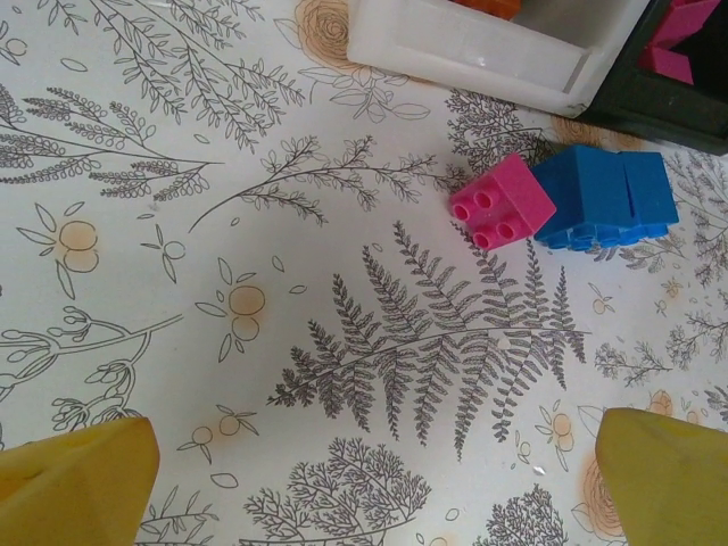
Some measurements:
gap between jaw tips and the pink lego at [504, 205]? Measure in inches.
Around 4.8in
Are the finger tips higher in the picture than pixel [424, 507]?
Yes
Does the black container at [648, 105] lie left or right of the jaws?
Right
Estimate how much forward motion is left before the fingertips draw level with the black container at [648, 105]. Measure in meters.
Around 0.165m
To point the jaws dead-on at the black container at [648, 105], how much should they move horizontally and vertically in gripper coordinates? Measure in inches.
5.4in right, then 2.0in up
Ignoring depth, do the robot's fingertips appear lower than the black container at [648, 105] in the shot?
Yes
